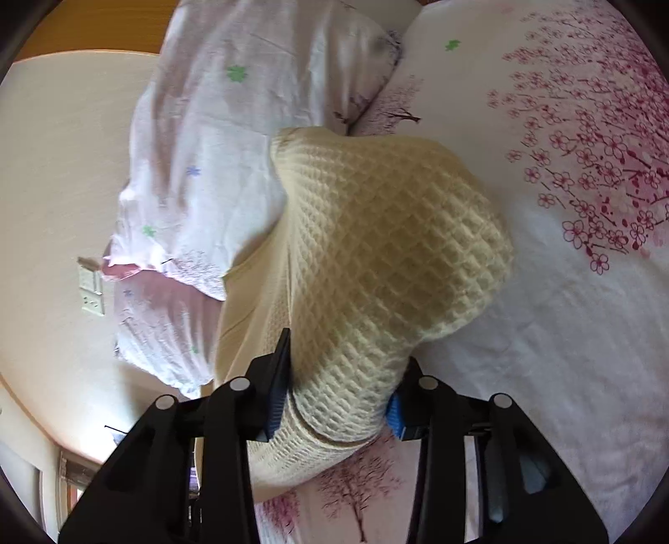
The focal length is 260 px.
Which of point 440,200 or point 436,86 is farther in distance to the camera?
point 436,86

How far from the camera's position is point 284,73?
223mm

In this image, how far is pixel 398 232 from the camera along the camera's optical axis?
0.072 metres

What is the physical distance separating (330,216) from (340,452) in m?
0.107

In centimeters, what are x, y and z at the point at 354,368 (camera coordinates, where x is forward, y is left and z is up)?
(8.0, -0.7, -3.1)

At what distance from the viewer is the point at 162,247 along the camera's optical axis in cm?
33.8

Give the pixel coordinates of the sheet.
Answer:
(565, 314)

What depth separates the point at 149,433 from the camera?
52 millimetres

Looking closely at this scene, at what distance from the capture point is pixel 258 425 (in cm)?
6.4

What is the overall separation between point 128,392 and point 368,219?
1154mm

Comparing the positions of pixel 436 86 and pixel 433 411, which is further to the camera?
pixel 436 86

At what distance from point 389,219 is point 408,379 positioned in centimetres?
5.7

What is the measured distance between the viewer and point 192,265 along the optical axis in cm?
38.4

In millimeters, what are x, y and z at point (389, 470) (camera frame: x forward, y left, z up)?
(126, -36, -126)

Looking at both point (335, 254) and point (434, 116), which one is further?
point (434, 116)

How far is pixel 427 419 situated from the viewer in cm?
6.6

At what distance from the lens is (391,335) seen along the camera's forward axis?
0.073m
